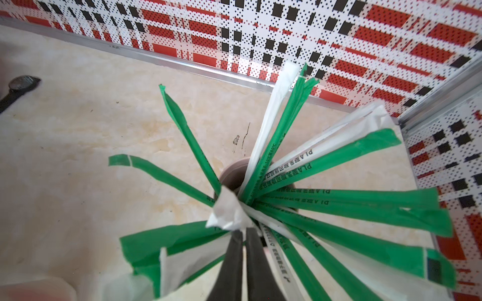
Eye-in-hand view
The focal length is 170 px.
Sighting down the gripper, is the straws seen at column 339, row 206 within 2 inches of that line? no
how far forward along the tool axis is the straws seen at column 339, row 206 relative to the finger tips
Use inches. roughly 1.6 inches
